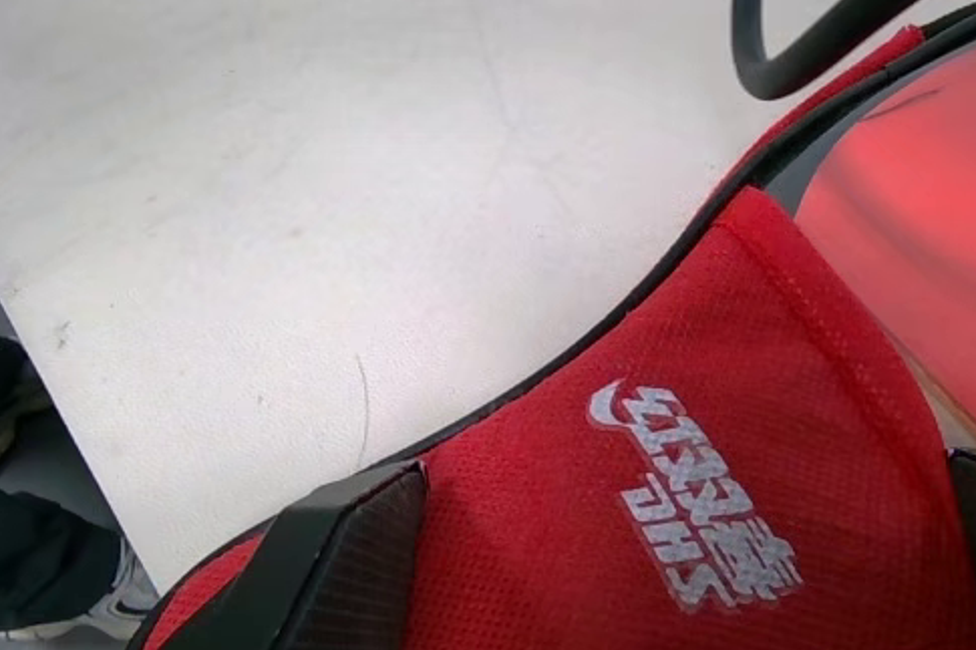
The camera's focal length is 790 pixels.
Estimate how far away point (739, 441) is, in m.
0.104
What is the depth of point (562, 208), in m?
0.164
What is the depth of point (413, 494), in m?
0.098
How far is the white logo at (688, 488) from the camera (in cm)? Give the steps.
True size ≈ 3.2 cm
Edge pixels: (636, 388), (747, 602)
Apparent size = √((747 - 636)² + (602 - 388)²) = 241 px
Depth = focal length · true size / apparent size = 790 · 3.2 / 241 = 10.5 cm
